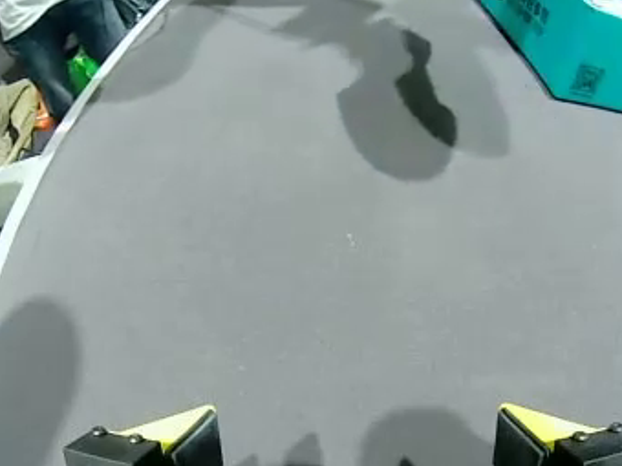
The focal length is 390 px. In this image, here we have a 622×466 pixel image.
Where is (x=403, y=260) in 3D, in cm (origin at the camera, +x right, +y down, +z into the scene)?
(6.6, 1.9, 27.4)

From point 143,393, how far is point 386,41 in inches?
19.48

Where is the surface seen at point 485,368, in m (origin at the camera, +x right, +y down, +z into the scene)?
(0.112, 0.086, 0.221)

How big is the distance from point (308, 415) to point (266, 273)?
4.16 inches

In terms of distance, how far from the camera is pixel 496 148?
34.0 cm

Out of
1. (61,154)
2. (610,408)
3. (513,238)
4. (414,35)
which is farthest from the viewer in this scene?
(414,35)

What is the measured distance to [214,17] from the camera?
58.5 centimetres

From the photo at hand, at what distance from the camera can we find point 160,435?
0.272 feet

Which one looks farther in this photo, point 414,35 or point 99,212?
point 414,35

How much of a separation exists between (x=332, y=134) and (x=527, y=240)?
20.0 cm

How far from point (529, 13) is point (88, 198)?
59.4cm

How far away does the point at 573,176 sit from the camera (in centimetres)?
31.6

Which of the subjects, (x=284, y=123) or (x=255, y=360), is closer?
(x=255, y=360)

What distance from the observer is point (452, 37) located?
1.605 ft

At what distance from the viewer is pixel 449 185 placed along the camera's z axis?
314 millimetres

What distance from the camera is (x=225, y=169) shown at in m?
0.345

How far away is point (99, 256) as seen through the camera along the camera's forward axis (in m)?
0.301

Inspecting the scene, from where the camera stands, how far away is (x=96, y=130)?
0.419 meters

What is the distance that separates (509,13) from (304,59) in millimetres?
338

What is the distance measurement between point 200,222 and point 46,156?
0.289 metres

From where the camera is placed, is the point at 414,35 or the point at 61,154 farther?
the point at 414,35

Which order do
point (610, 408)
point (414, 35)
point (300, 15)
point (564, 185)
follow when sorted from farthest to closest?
point (300, 15) → point (414, 35) → point (564, 185) → point (610, 408)

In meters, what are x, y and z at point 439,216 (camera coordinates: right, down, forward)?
(0.101, -0.014, 0.295)
